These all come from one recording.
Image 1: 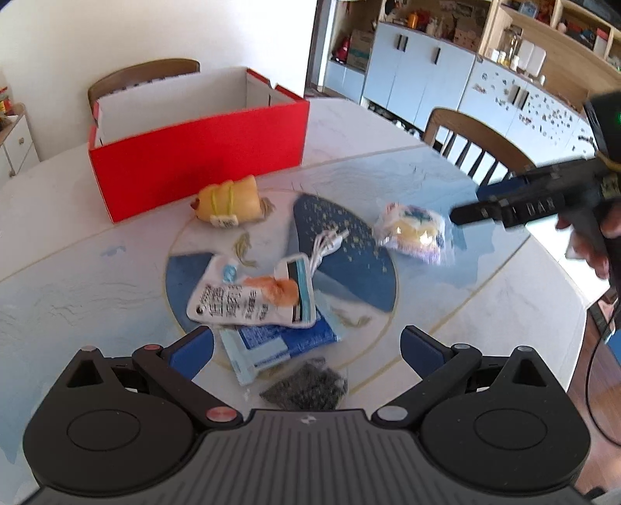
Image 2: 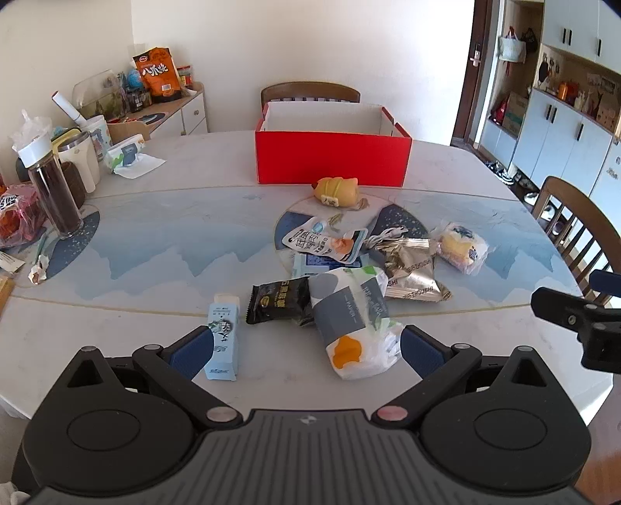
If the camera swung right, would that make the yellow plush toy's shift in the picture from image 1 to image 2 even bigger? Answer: No
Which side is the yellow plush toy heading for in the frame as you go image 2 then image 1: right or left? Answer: Left
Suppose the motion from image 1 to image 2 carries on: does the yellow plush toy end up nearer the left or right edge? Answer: Right
